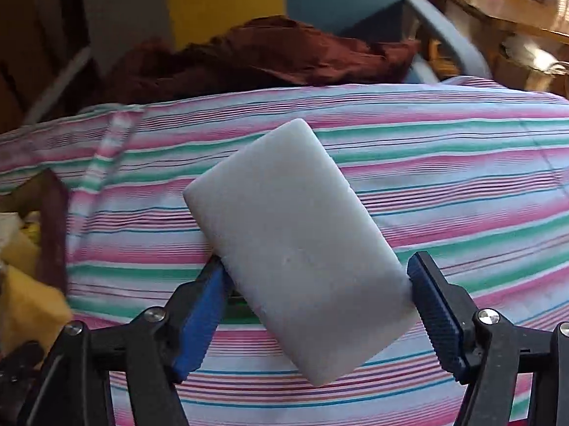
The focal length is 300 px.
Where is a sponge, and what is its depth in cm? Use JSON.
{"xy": [293, 235], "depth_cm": 11.8}
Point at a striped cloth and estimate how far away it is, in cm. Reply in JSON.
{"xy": [530, 211], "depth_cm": 29.8}
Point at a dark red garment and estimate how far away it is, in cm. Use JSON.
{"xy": [273, 52], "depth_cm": 51.8}
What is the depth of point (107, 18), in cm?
74.2
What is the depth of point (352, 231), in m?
0.12
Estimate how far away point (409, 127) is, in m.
0.39
